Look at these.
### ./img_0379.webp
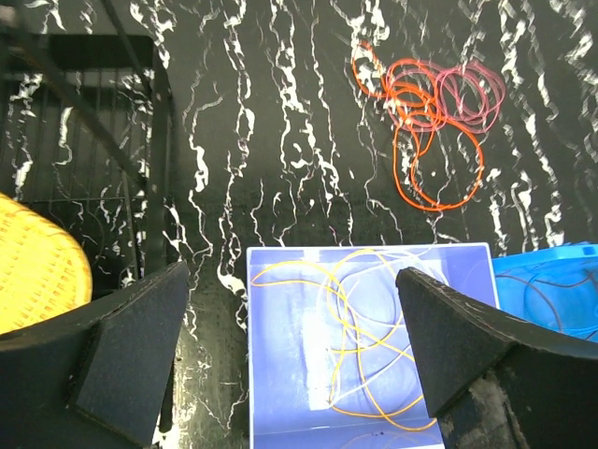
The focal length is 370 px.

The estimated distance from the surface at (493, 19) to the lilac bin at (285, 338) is 53 cm.
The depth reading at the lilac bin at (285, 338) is 36 cm.
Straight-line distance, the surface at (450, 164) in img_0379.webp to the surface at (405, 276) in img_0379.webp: 35 cm.
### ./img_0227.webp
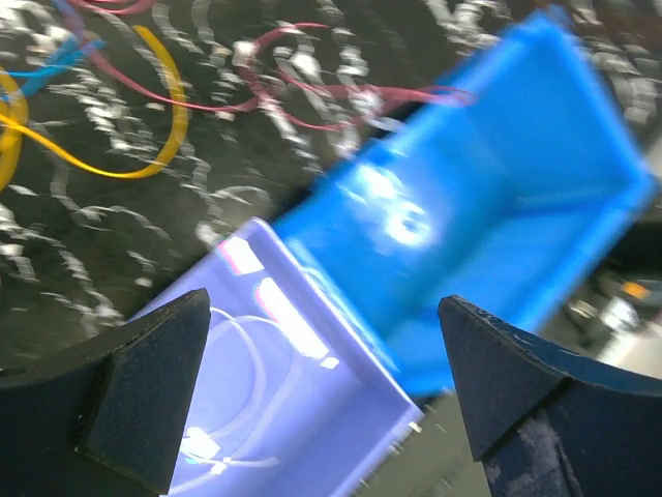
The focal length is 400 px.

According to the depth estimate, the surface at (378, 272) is 34 cm from the camera.
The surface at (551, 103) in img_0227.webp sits 30 cm from the camera.
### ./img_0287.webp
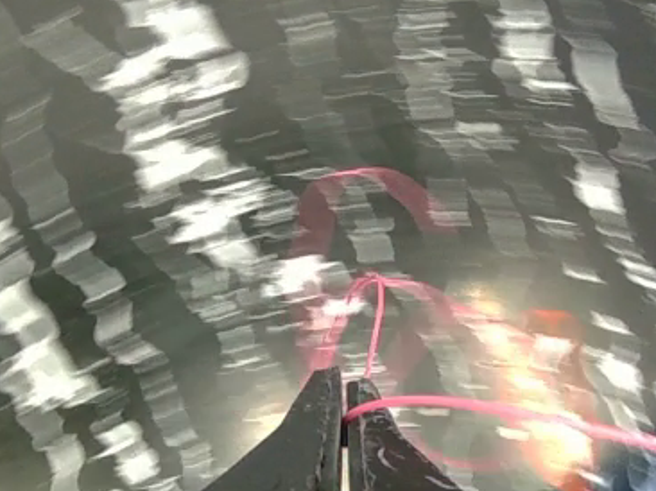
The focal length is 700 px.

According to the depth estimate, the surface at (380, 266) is 38 cm from the camera.
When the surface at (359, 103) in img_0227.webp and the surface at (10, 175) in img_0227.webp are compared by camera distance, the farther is the surface at (359, 103) in img_0227.webp.
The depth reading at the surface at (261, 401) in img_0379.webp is 34 cm.
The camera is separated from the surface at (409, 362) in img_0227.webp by 29 cm.
